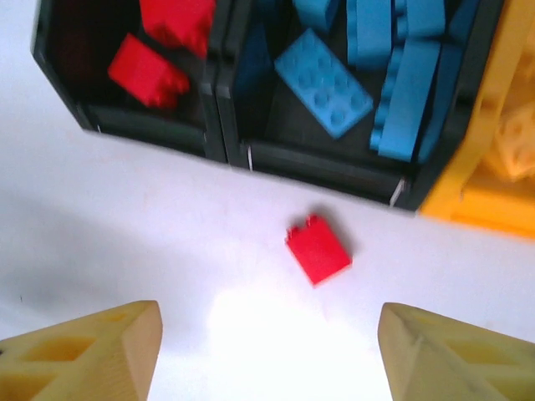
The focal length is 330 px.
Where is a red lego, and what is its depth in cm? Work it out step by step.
Position in the image: (316, 248)
Edge pixels: (303, 227), (333, 273)
Span in the image = √((333 - 303)² + (273 - 227)²) = 55 px
Physical span ≈ 3.7 cm
Distance = focal length · physical span / span in the image = 330 · 3.7 / 55 = 22.2 cm
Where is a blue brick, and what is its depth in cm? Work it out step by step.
Position in the image: (309, 68)
Edge pixels: (290, 46), (356, 123)
Span in the image = √((356 - 290)² + (123 - 46)²) = 101 px
Physical span ≈ 6.7 cm
Distance = focal length · physical span / span in the image = 330 · 6.7 / 101 = 21.9 cm
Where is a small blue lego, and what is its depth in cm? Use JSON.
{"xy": [420, 17], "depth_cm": 18.4}
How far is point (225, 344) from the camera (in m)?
0.262
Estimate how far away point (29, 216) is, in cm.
30.2
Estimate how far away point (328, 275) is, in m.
0.224
